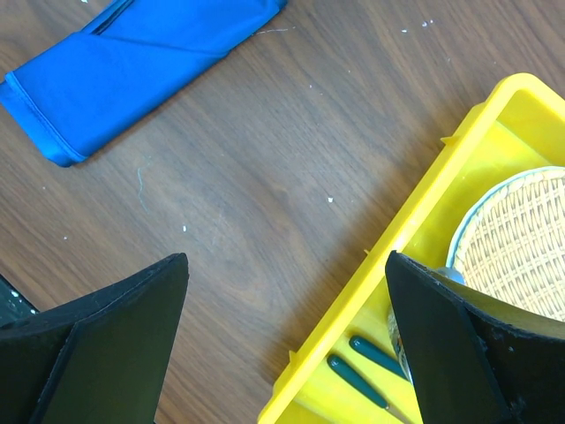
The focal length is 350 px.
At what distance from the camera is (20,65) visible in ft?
0.93

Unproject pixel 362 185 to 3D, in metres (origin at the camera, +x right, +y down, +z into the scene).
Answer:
(0.069, -0.030, 0.332)

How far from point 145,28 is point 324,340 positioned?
0.30 metres

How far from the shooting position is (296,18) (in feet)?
1.00

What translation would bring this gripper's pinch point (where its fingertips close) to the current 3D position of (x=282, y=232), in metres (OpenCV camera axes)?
(-0.005, -0.003, 0.185)

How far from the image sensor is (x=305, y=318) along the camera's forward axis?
34.9 cm

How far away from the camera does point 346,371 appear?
0.35 meters

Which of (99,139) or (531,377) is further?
(99,139)

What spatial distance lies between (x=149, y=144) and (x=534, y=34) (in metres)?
0.37

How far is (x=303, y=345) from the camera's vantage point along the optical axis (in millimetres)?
342

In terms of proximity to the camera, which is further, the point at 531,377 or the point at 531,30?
the point at 531,30

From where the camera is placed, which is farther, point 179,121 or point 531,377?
point 179,121

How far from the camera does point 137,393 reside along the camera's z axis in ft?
0.33

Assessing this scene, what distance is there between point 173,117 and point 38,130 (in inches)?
4.29

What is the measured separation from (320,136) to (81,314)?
27.2 cm

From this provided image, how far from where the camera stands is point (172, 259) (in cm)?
13.3

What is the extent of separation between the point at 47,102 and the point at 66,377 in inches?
11.46

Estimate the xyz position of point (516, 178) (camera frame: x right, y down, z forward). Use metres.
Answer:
(0.195, -0.033, 0.295)

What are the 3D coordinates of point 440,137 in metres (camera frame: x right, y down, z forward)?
(0.144, -0.076, 0.329)

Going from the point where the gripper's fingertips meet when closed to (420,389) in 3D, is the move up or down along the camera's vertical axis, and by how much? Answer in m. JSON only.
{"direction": "down", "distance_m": 0.038}

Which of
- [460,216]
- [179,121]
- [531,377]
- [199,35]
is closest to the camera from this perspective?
[531,377]

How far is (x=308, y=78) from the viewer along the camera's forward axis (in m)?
0.31

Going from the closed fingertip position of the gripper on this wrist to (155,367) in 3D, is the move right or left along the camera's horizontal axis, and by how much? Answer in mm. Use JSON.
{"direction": "left", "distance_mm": 43}

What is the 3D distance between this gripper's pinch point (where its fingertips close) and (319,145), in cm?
19.6

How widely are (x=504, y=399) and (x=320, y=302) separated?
28.3 cm

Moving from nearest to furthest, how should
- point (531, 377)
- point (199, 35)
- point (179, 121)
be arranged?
point (531, 377)
point (199, 35)
point (179, 121)

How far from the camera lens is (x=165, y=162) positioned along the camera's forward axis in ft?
1.04
